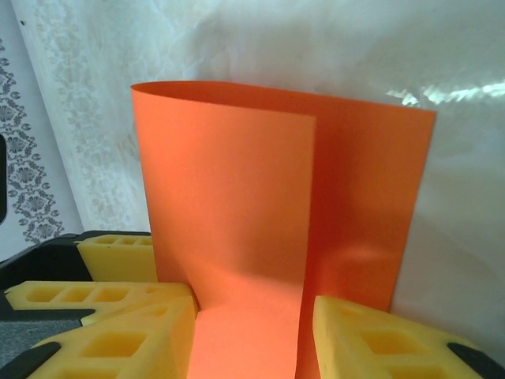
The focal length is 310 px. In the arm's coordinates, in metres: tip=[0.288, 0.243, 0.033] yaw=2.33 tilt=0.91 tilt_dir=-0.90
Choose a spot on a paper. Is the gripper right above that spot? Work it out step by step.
Paper: at (230, 150)
Where the gripper would land: (258, 307)
Error right in the picture: about -0.006 m
Error up in the picture: about 0.048 m
Picture right, in the arm's axes = (cos(yaw), sin(yaw)) = (cos(2.33), sin(2.33)) = (-0.688, 0.725)
Picture up, in the arm's axes = (-sin(yaw), cos(yaw)) = (-0.725, -0.688)
Move = error right * picture right + error up * picture up = -0.006 * (-0.688, 0.725) + 0.048 * (-0.725, -0.688) = (-0.031, -0.037) m
Target = tip + move = (0.288, 0.243) + (-0.031, -0.037) = (0.257, 0.206) m
Length of the move = sqrt((-0.031)^2 + (-0.037)^2) = 0.048 m
Lined up (within 0.02 m)? 0.048 >= 0.02, so no
